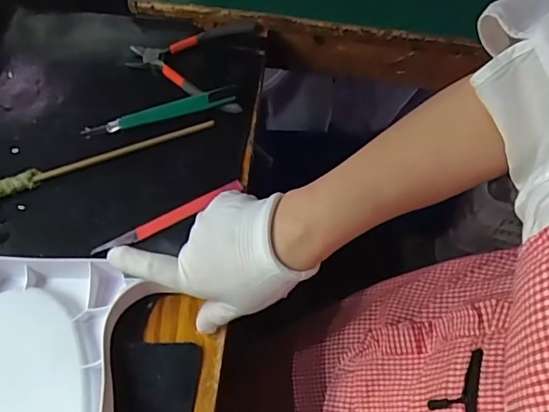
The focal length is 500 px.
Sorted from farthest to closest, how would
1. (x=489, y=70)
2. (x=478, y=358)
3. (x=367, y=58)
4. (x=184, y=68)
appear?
(x=367, y=58), (x=184, y=68), (x=478, y=358), (x=489, y=70)

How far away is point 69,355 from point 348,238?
23.2 cm

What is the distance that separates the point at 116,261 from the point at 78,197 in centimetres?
12.4

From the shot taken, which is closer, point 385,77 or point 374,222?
point 374,222

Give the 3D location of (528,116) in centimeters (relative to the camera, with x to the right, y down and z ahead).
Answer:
(17.2, -6.1, 34.7)

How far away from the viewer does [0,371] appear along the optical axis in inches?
14.88

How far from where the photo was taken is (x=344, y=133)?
3.610ft

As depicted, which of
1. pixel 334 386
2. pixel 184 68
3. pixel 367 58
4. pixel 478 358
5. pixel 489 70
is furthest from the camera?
pixel 367 58

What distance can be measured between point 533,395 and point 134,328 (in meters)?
0.297

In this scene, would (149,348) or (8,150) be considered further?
(8,150)

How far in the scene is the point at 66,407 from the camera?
0.368 meters

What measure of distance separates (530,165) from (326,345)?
0.872 ft

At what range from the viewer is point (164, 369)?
0.402m

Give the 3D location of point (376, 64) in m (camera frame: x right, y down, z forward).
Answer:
(0.131, -0.182, 0.653)

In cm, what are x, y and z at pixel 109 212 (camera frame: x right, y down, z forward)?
(-15.8, 0.6, 47.8)

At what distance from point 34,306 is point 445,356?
1.099 feet

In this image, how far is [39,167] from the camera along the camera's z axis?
506 mm

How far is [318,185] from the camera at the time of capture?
1.229 ft

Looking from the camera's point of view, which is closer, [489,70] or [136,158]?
[489,70]

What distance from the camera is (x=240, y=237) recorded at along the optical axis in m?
0.367

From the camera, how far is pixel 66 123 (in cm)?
53.3

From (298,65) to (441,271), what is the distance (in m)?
0.325

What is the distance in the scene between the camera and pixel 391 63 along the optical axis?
64.9cm
